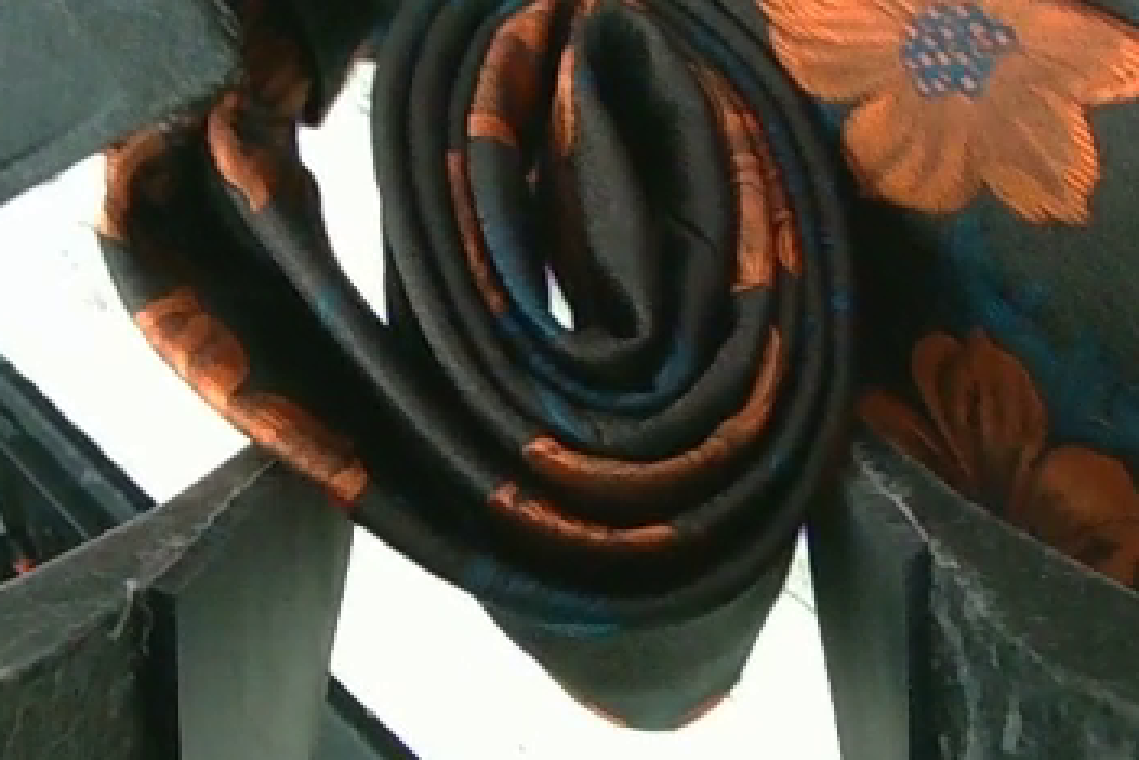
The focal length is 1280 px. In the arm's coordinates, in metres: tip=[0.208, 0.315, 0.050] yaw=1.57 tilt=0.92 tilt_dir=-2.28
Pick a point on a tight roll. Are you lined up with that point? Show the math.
Tight roll: at (585, 297)
Spot straight below the gripper: (573, 435)
Offset right in the picture ≈ 0.007 m
Offset up in the picture ≈ 0.020 m
Picture right, in the arm's axes = (cos(yaw), sin(yaw)) = (cos(1.57), sin(1.57)) = (0.001, 1.000)
Picture up, in the arm's axes = (-sin(yaw), cos(yaw)) = (-1.000, 0.001)
Move = offset right × picture right + offset up × picture up = 0.007 × (0.001, 1.000) + 0.020 × (-1.000, 0.001) = (-0.020, 0.007) m
Target = tip + move = (0.208, 0.315) + (-0.020, 0.007) = (0.188, 0.322) m
Length of the move = √((-0.020)² + 0.007²) = 0.021 m
Lined up (within 0.02 m)? 0.021 ≥ 0.02, so no
